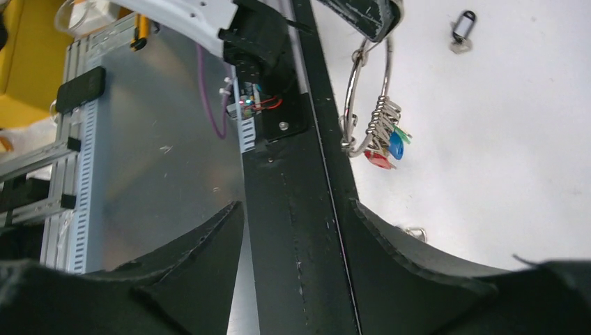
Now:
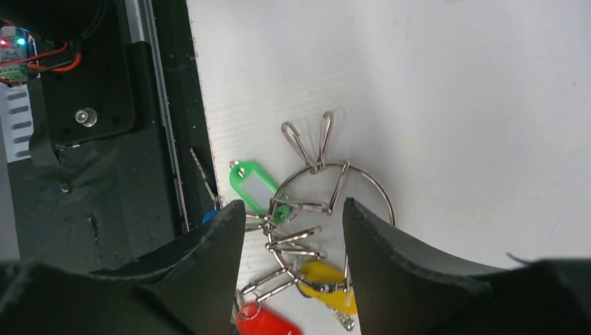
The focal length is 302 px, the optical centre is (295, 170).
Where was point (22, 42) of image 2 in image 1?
[251, 100]
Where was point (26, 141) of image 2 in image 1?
[250, 142]
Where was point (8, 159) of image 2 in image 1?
[241, 151]
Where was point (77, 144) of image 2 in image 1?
[276, 140]
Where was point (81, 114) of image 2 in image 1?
[282, 124]
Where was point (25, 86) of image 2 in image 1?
[252, 118]
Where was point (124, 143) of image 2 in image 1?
[298, 137]
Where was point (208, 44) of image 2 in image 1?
[339, 89]
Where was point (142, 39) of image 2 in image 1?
[306, 91]
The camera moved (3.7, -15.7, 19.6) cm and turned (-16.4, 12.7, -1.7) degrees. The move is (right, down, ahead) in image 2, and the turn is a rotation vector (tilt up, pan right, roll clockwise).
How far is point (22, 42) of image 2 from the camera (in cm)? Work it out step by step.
Match in image 1: (251, 100)
Lens distortion: small
With the camera's turn undone = (251, 100) rotated by (16.4, -12.7, 1.7) degrees = (172, -12)
Disparity in x = 172 - 22 = 150 px
Pixels from centre = 172 - 295 = -123 px
Depth = (focal length * move right - pixels from centre * move ahead) / disparity = (302 * 3.7 - (-123) * 19.6) / 150 = (1117.4 - (-2410.8)) / 150 = 3528.2 / 150 = 23.5 cm
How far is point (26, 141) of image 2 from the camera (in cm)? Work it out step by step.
Match in image 1: (250, 142)
Lens distortion: small
With the camera's turn undone = (250, 142) rotated by (16.4, -12.7, 1.7) degrees = (174, 42)
Disparity in x = 174 - 26 = 148 px
Pixels from centre = 174 - 295 = -121 px
Depth = (focal length * move right - pixels from centre * move ahead) / disparity = (302 * 3.7 - (-121) * 19.6) / 148 = (1117.4 - (-2371.6)) / 148 = 3489 / 148 = 23.6 cm
